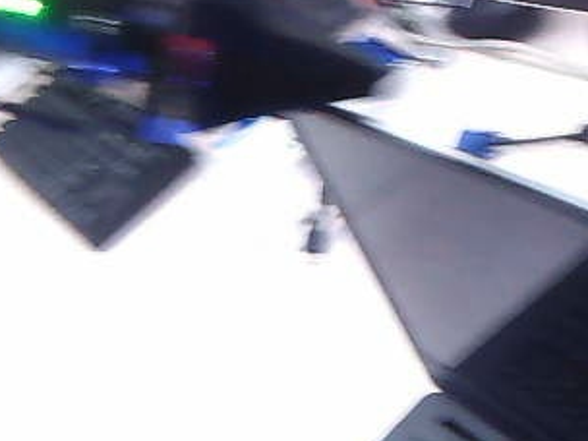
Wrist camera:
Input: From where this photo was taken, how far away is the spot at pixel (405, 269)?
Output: 39.7 cm
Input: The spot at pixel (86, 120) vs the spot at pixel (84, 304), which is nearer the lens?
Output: The spot at pixel (84, 304)
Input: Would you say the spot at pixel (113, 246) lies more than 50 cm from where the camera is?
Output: Yes
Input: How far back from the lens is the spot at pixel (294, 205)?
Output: 75.1 cm
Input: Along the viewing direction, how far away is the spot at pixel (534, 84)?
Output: 70.5 cm
